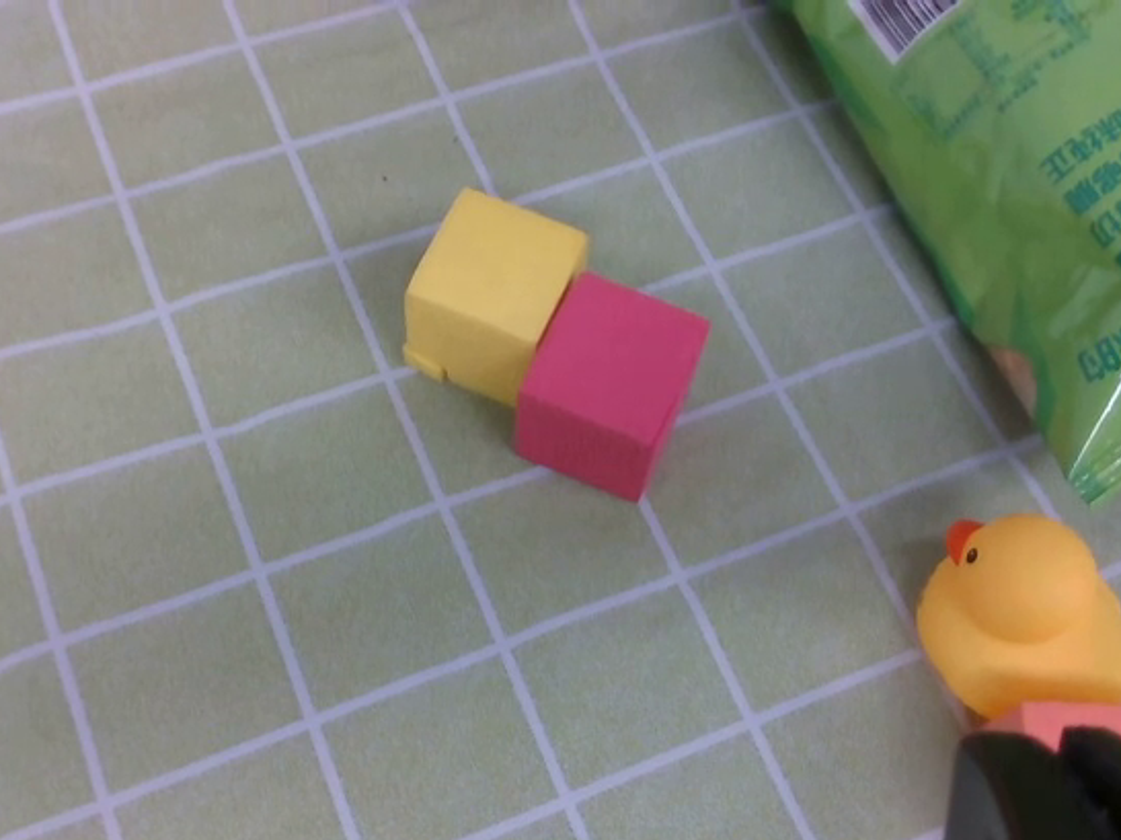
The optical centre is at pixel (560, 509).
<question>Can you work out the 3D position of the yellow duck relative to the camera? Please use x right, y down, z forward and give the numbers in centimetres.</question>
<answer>(10.3, 2.3, 28.2)</answer>
